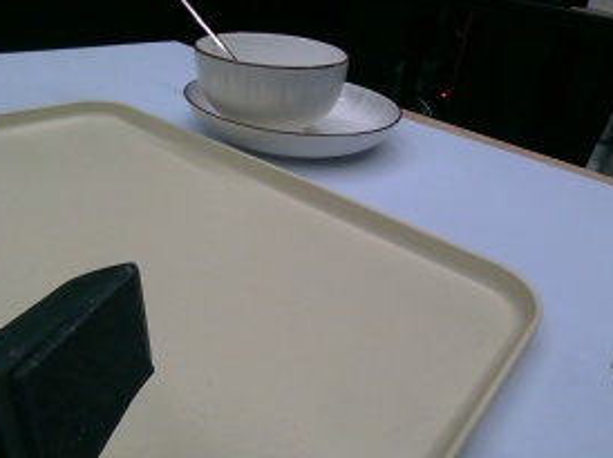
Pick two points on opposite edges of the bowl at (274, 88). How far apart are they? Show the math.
True size ≈ 10.4 cm
Opposite edges: (200, 81), (343, 81)
Size in the image = 343 - 200 = 143 px
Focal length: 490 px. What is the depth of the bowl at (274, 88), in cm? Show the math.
Depth = focal length * true size / size in the image = 490 * 10.4 / 143 = 35.6 cm
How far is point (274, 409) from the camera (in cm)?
17.9
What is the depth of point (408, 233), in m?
0.272
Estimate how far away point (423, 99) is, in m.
1.750
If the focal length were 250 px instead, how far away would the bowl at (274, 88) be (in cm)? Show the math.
Depth = focal length * true size / size in the image = 250 * 10.4 / 143 = 18.2 cm
